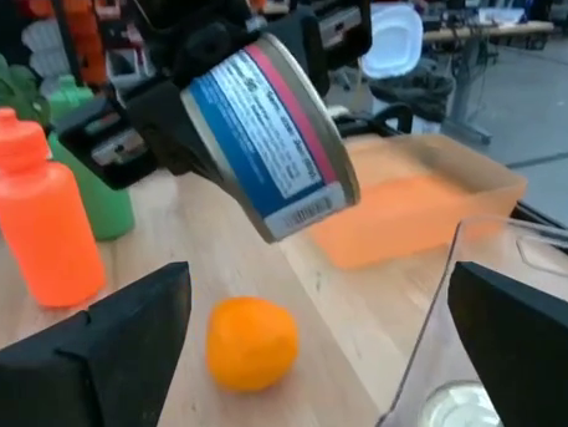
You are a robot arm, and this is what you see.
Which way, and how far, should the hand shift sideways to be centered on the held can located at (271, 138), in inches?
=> Around 0.5 inches left.
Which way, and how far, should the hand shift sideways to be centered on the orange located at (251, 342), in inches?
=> Around 1.2 inches left.
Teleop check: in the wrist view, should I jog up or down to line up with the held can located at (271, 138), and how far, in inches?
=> Target offset 1.1 inches up.
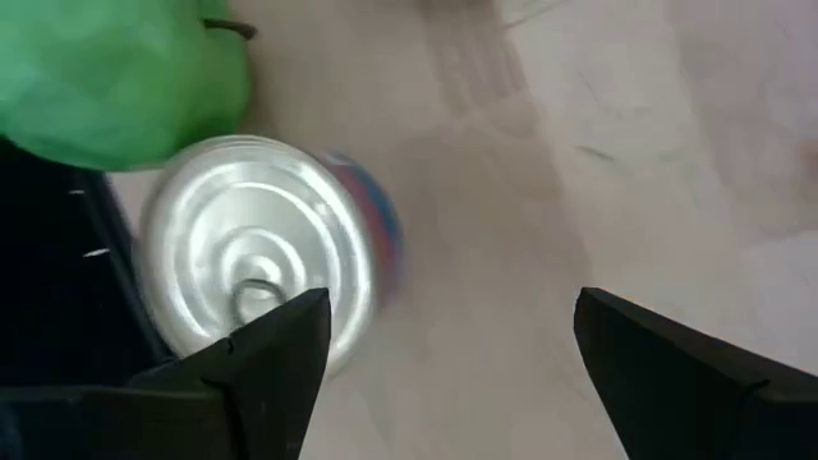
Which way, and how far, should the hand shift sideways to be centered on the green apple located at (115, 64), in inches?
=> Around 3.4 inches left.
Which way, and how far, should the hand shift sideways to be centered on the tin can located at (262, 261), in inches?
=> Around 2.2 inches left.
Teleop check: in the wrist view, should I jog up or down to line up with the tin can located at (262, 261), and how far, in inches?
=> Target offset 0.1 inches up.
